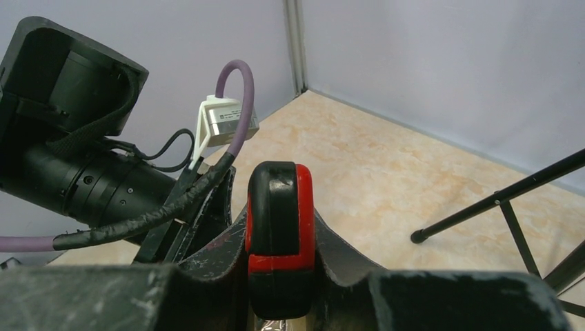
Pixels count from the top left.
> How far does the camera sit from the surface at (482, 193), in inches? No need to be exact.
20 inches
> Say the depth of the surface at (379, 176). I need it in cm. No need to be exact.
56 centimeters
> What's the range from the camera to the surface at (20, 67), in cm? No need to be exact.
17 centimeters
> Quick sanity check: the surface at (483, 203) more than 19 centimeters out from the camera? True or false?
true
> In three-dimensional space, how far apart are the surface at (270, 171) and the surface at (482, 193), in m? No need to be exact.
0.54 meters
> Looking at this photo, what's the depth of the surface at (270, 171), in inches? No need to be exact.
3 inches
